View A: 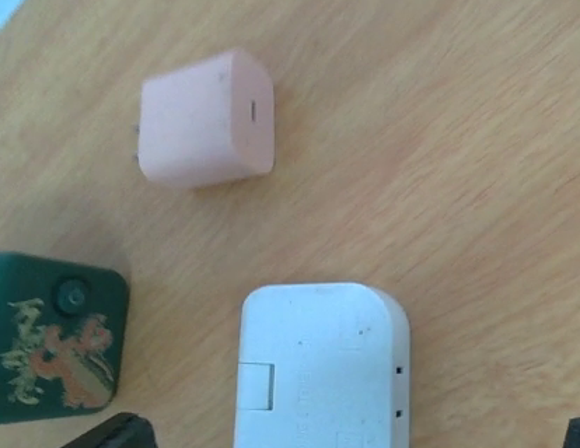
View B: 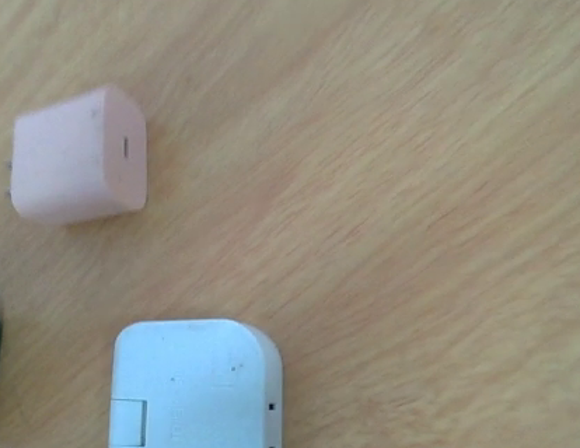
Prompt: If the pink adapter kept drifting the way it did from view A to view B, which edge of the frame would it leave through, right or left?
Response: Left.

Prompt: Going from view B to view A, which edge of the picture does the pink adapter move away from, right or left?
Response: Left.

